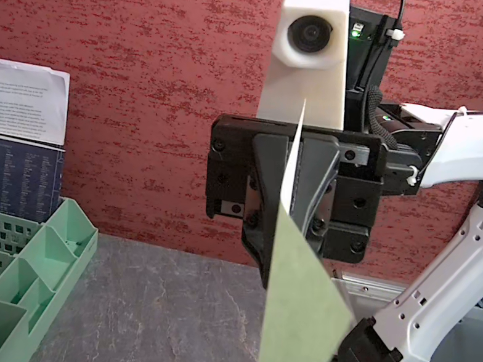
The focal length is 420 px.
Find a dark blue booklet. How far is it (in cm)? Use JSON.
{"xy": [21, 163], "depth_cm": 70.3}
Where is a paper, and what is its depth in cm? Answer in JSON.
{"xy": [4, 96], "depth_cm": 69.5}
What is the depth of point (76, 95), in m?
0.757
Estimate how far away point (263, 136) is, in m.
0.219
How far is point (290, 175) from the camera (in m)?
0.165
